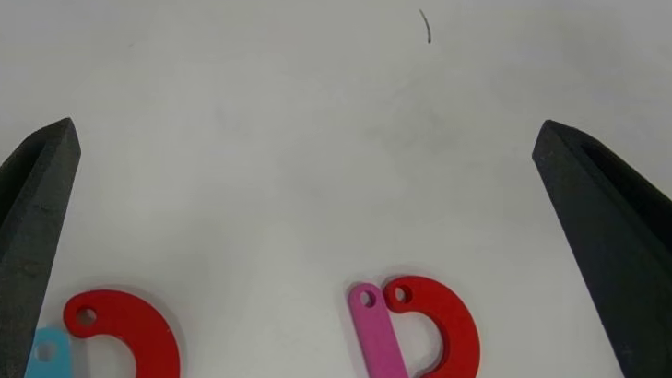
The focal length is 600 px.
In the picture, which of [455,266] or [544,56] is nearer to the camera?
[455,266]

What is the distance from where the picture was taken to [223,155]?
32.2cm

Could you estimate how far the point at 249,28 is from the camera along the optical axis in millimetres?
357

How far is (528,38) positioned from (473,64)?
0.057 m

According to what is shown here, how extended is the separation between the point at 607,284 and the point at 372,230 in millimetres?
234

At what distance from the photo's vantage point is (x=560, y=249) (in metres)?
0.378

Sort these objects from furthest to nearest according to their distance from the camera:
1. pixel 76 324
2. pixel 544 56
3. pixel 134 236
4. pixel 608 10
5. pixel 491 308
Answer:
pixel 608 10, pixel 544 56, pixel 491 308, pixel 134 236, pixel 76 324

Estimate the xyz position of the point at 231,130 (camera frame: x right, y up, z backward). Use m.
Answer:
(-0.059, 0.033, -0.330)

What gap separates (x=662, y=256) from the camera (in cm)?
9.3

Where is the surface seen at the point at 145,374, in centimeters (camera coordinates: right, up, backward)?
(-8.7, -8.4, -26.4)

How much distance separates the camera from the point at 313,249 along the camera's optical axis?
1.056ft

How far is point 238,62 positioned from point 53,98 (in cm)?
10.7

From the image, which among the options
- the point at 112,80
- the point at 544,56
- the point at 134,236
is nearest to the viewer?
the point at 134,236

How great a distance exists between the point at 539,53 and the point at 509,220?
13.3 centimetres

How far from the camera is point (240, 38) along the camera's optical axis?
0.353 m

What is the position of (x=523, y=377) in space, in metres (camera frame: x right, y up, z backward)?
(0.099, -0.101, -0.340)

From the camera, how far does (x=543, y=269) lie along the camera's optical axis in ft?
1.211

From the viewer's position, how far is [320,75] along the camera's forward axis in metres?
0.362

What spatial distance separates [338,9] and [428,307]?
19.5cm

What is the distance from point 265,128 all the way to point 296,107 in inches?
0.95

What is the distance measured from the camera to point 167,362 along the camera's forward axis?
269 millimetres

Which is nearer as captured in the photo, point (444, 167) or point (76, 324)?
point (76, 324)

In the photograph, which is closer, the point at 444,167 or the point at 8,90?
the point at 8,90
